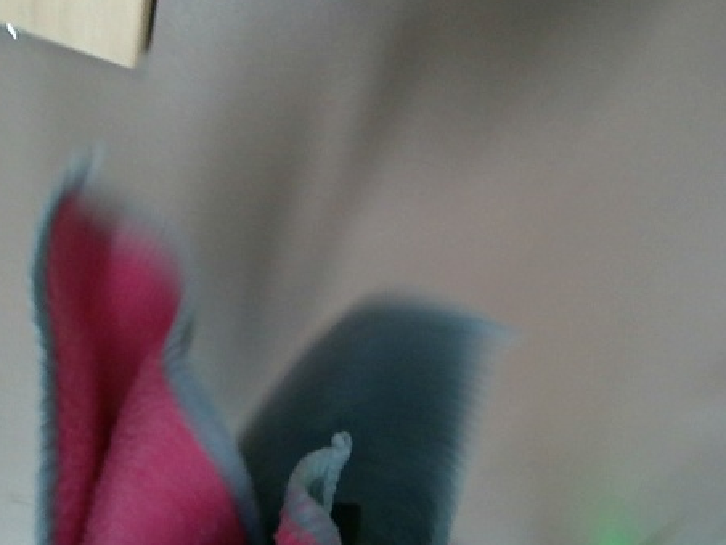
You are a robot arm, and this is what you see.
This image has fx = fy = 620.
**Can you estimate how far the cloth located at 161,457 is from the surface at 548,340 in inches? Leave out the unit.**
15.3

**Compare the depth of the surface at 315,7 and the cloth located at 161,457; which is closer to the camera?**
cloth located at 161,457

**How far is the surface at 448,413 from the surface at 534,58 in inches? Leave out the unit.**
8.6

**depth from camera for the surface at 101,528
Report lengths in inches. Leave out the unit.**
4.9

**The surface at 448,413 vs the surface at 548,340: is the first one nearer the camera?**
yep

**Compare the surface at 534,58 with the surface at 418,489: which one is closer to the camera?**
surface at 418,489

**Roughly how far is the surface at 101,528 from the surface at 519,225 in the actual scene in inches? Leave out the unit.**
13.4

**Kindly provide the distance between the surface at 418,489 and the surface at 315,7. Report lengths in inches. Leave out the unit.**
10.3

